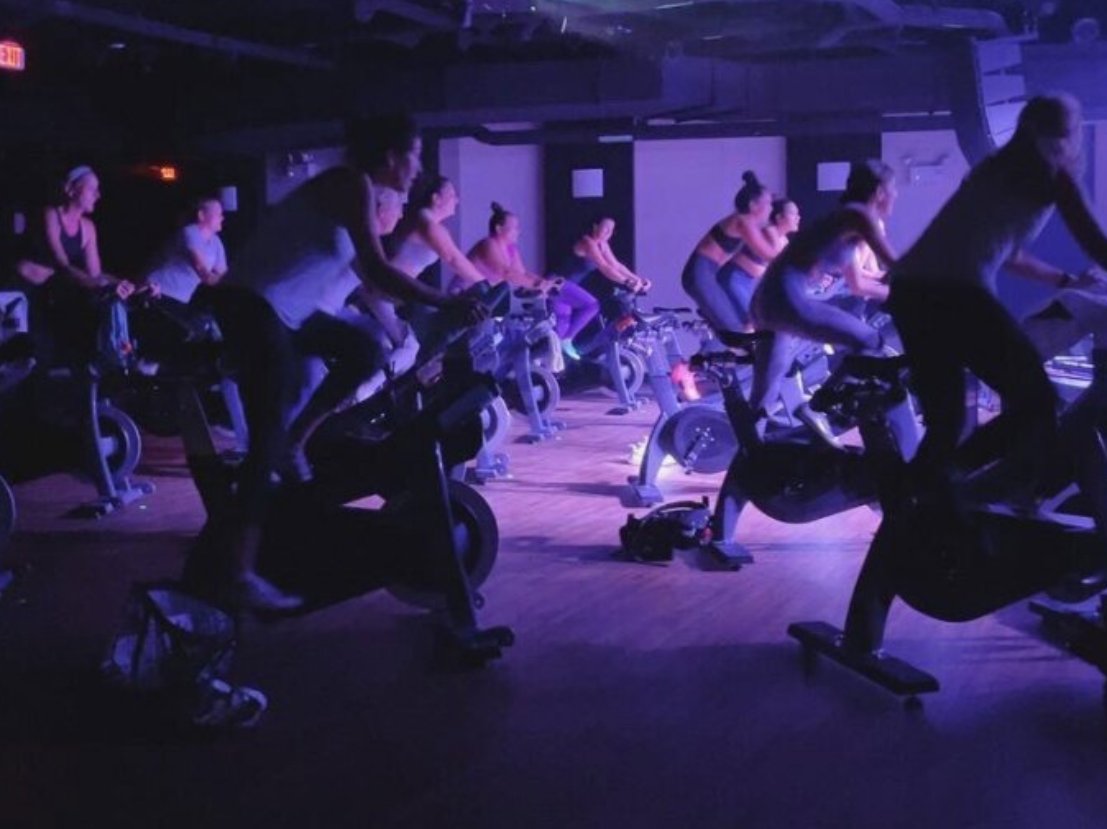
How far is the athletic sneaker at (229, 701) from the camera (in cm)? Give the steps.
Edges: (192, 704), (269, 704)
Physical span across the line of sight ~ 21.3 cm
Apparent span = 269 - 192 = 77 px
Focal length ~ 1190 px
Depth = focal length * physical span / apparent span = 1190 * 21.3 / 77 = 329.2 cm
